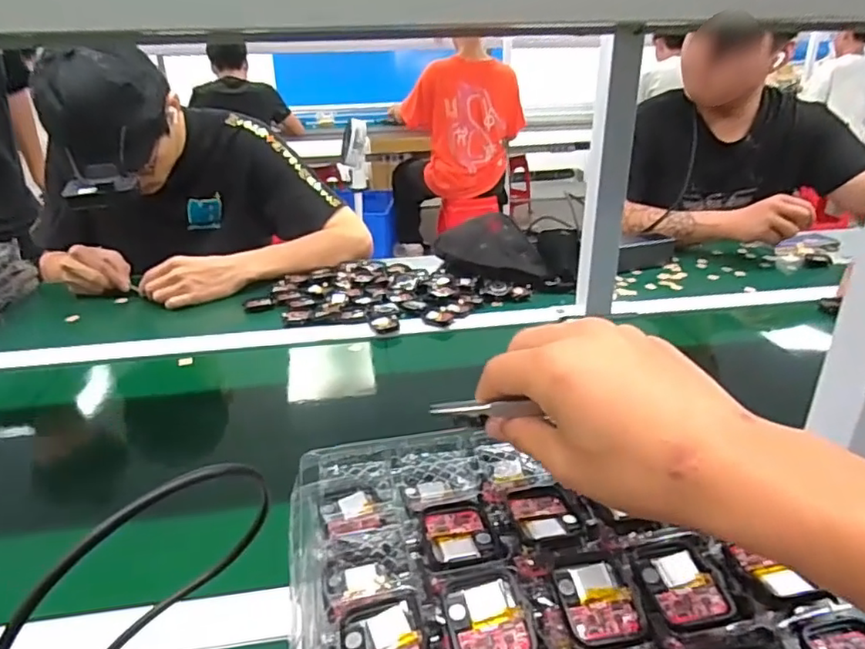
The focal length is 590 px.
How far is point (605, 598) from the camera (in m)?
0.272
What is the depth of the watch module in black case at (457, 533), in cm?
31.9
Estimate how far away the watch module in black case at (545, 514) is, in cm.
32.7
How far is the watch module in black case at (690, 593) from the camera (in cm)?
28.5
